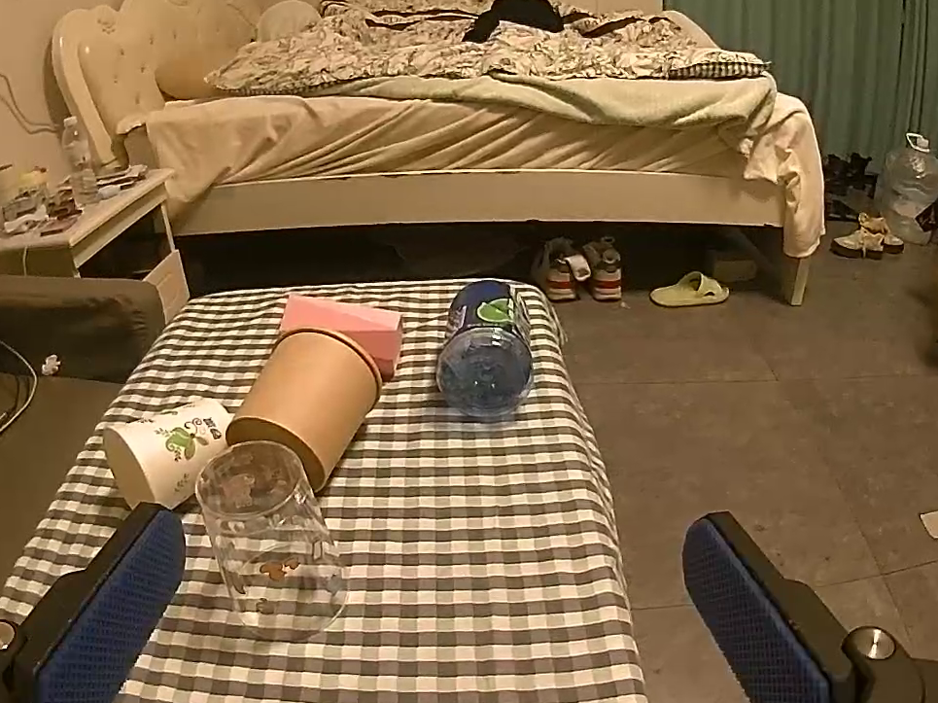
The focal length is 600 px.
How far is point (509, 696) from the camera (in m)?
0.260
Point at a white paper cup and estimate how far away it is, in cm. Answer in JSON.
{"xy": [158, 455], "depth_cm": 34.3}
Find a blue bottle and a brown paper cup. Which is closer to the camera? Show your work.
Blue bottle: at (483, 363), depth ≈ 44.1 cm
Brown paper cup: at (316, 389), depth ≈ 37.9 cm
Comparison: 37.9 < 44.1
Closer: brown paper cup
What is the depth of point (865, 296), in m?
1.633
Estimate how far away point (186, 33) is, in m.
1.859
